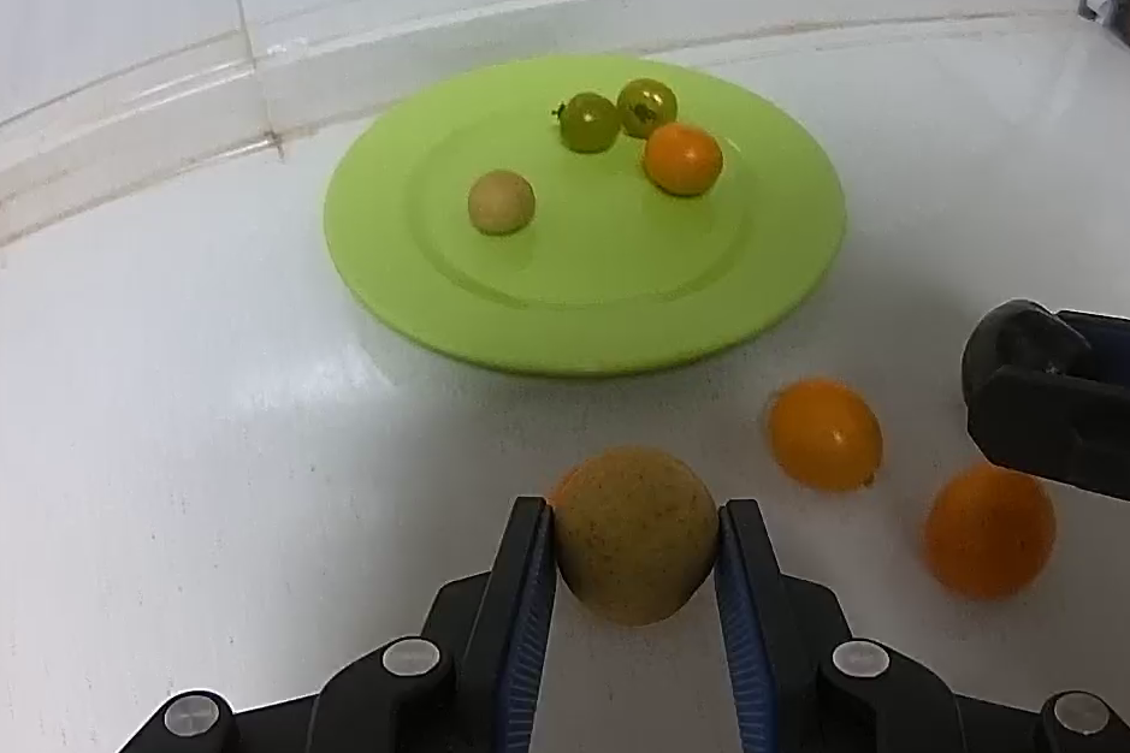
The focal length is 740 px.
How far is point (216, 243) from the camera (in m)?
0.296
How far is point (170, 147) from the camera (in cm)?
32.4
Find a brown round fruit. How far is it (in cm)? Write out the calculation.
Position in the image: (632, 513)
Edge pixels: (626, 447), (648, 623)
Apparent size = sqrt((648 - 626)^2 + (623 - 447)^2) = 177 px
Actual size: about 2.8 cm
Depth = focal length * actual size / apparent size = 740 * 2.8 / 177 = 11.7 cm
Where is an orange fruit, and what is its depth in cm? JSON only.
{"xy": [993, 523], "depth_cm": 18.0}
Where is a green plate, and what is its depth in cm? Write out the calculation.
Position in the image: (626, 279)
Edge pixels: (324, 215), (844, 215)
Apparent size = 844 - 324 = 520 px
Actual size: about 21.2 cm
Depth = focal length * actual size / apparent size = 740 * 21.2 / 520 = 30.2 cm
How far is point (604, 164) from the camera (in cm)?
33.2
